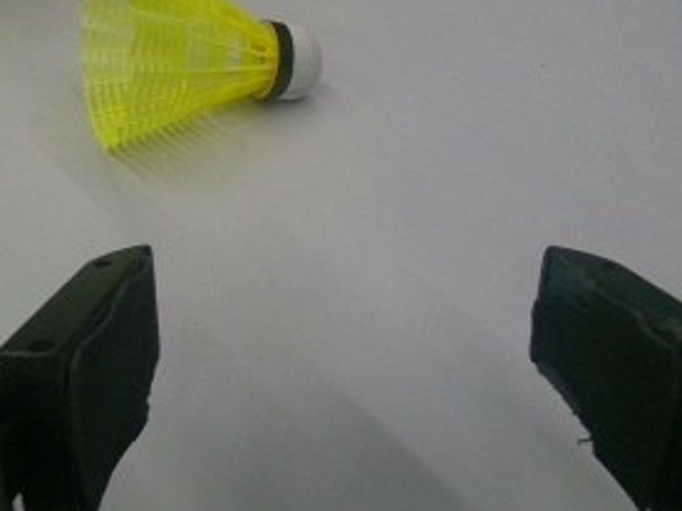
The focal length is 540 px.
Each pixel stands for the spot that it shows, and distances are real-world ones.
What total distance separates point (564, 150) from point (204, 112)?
0.14m

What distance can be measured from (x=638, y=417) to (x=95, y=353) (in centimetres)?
7.1

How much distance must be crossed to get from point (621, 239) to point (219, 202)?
133 millimetres

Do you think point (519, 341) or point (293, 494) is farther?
point (519, 341)

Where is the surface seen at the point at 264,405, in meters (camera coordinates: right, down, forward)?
(-0.018, 0.035, 0.127)

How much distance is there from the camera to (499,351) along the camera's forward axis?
150mm

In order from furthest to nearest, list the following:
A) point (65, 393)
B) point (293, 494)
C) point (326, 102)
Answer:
point (326, 102) → point (293, 494) → point (65, 393)

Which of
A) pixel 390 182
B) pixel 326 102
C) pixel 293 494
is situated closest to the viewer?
pixel 293 494

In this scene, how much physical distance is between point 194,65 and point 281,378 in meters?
0.10

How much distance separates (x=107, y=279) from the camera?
79 millimetres

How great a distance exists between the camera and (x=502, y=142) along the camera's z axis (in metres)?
0.21

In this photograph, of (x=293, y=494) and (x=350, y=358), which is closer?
(x=293, y=494)

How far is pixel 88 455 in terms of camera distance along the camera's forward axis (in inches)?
2.57

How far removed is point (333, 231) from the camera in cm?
16.5

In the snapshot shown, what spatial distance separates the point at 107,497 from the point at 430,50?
21.5cm

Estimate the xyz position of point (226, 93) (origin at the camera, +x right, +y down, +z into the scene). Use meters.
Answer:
(-0.038, -0.053, 0.174)

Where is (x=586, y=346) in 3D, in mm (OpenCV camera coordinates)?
(37, 14, 84)

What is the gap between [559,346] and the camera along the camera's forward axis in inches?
3.58

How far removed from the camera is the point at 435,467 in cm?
12.6

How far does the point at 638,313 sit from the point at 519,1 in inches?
10.47

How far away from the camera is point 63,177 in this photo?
0.524 feet

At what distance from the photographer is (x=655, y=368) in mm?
71
